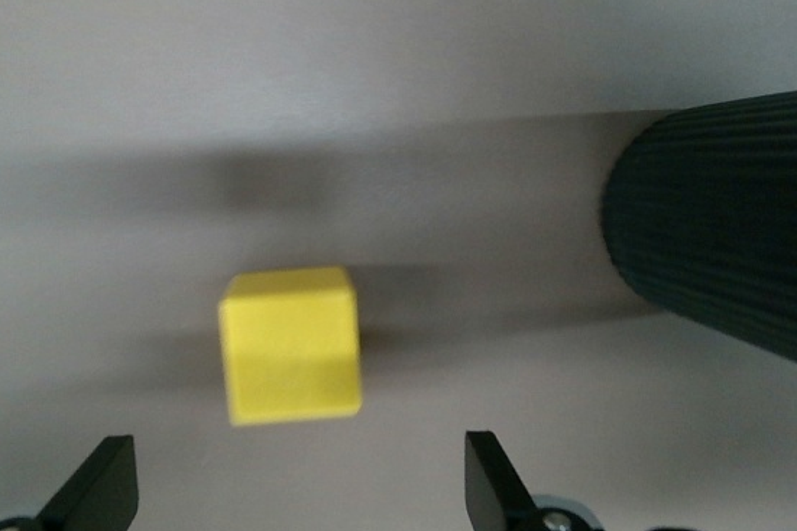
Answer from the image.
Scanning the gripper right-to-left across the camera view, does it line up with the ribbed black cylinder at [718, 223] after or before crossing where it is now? Before
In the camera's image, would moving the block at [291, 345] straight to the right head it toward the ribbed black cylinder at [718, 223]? Yes
